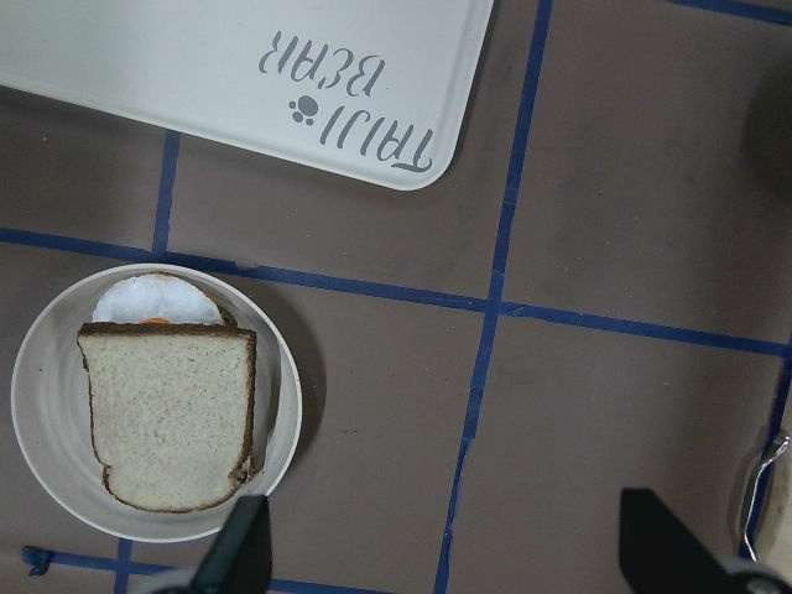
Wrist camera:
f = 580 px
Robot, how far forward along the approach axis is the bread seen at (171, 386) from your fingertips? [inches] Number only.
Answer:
8.8
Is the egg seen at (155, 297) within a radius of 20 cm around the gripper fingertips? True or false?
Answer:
false
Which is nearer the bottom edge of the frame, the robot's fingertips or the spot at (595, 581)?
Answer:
the spot at (595, 581)
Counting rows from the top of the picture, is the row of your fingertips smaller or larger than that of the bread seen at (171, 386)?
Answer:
larger
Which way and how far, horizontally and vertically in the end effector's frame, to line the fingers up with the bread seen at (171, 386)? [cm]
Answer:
16.5 to the left / 2.7 down
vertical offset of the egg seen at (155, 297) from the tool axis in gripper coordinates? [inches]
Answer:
1.2 up
